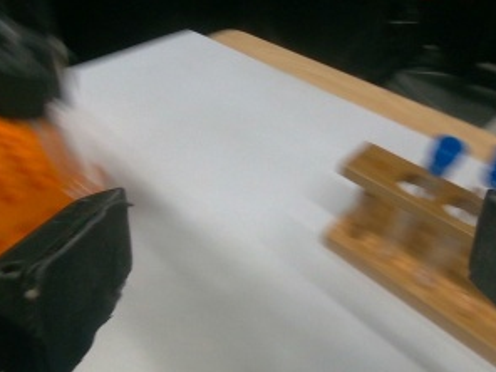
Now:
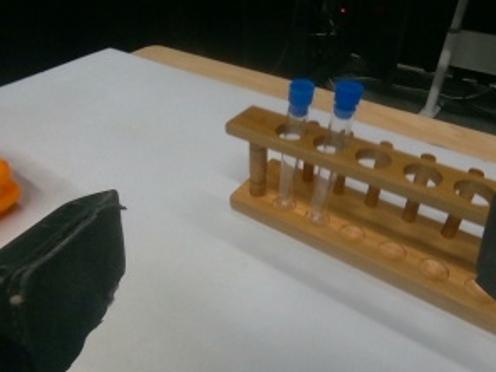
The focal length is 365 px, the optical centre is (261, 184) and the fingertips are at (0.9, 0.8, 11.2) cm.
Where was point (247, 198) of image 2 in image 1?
[342, 238]
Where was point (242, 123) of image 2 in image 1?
[358, 165]
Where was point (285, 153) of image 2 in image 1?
[405, 208]
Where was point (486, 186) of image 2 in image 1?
out of view
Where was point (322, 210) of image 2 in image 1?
[436, 273]
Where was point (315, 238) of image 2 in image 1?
[418, 300]
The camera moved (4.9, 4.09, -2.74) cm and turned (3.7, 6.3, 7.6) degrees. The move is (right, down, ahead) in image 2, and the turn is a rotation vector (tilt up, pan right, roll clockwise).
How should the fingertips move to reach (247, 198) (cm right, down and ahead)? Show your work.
Match in image 1: (342, 238)
Lens distortion: small
Without the rotation = (342, 238) rotated by (-3.7, -6.3, -7.6) degrees = (309, 253)
Parallax in x = 309 - 247 = 62 px
Pixels from centre = 309 - 261 = 48 px
Depth = (focal length · move right - pixels from centre · move ahead) / parallax = (365 · 4.9 - 48 · (-2.74)) / 62 = (1788.5 - (-131.52)) / 62 = 1920.02 / 62 = 31.0 cm
Right of the camera = (x - centre x) · depth / focal length = (247 - 261) · 31.0 / 365 = -1.2 cm
Down from the camera = (y - centre y) · depth / focal length = (198 - 184) · 31.0 / 365 = 1.2 cm
From the fingertips = (right, down, depth) - fingertips = (-1.2, 1.2, 31.0) - (0.9, 0.8, 11.2) = (-2.1, 0.4, 19.8) cm
Between the fingers? no
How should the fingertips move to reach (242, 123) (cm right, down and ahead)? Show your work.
Match in image 1: (358, 165)
Lens distortion: small
Without the rotation = (358, 165) rotated by (-3.7, -6.3, -7.6) degrees = (314, 179)
Parallax in x = 314 - 242 = 72 px
Pixels from centre = 314 - 261 = 53 px
Depth = (focal length · move right - pixels from centre · move ahead) / parallax = (365 · 4.9 - 53 · (-2.74)) / 72 = (1788.5 - (-145.22)) / 72 = 1933.72 / 72 = 26.9 cm
Right of the camera = (x - centre x) · depth / focal length = (242 - 261) · 26.9 / 365 = -1.4 cm
Down from the camera = (y - centre y) · depth / focal length = (123 - 184) · 26.9 / 365 = -4.5 cm
From the fingertips = (right, down, depth) - fingertips = (-1.4, -4.5, 26.9) - (0.9, 0.8, 11.2) = (-2.3, -5.3, 15.7) cm
Between the fingers? no
